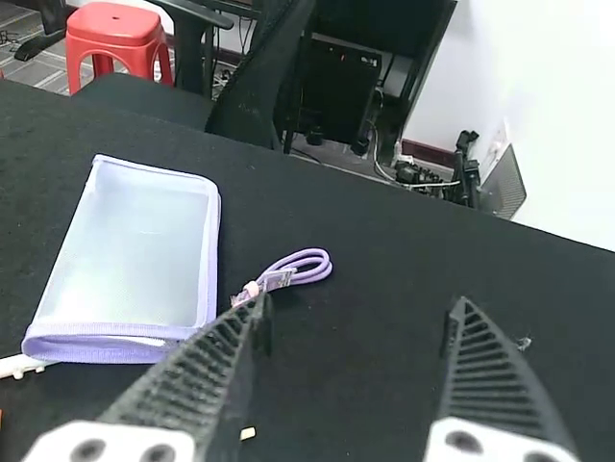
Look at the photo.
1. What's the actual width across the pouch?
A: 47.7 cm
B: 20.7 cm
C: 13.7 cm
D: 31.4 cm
C: 13.7 cm
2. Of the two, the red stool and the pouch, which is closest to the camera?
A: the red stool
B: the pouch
B: the pouch
